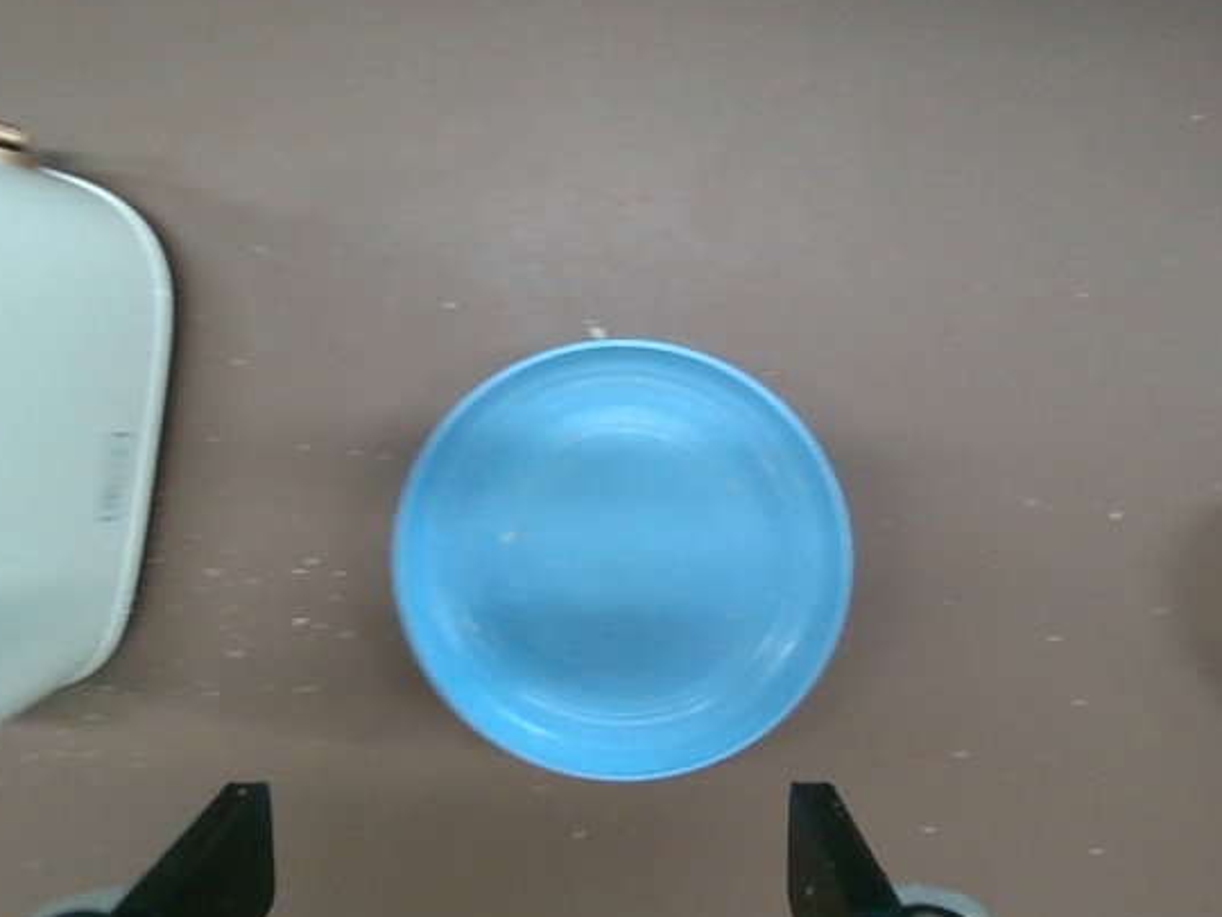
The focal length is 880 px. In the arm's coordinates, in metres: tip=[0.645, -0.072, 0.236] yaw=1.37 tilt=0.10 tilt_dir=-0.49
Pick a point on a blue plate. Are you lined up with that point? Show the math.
Blue plate: pixel (623, 549)
Going straight down, the gripper lands at: (581, 512)
Gap right in the picture ≈ 0.019 m
Gap up in the picture ≈ -0.018 m
Picture right, in the arm's axes = (cos(yaw), sin(yaw)) = (cos(1.37), sin(1.37)) = (0.199, 0.980)
Picture up, in the arm's axes = (-sin(yaw), cos(yaw)) = (-0.980, 0.199)
Move = gap right * picture right + gap up * picture up = 0.019 * (0.199, 0.980) + (-0.018) * (-0.980, 0.199) = (0.021, 0.015) m
New position = tip + move = (0.645, -0.072) + (0.021, 0.015) = (0.666, -0.057) m
Length of the move = sqrt(0.021^2 + 0.015^2) = 0.026 m
Lined up (within 0.02 m)? 0.026 >= 0.02, so no
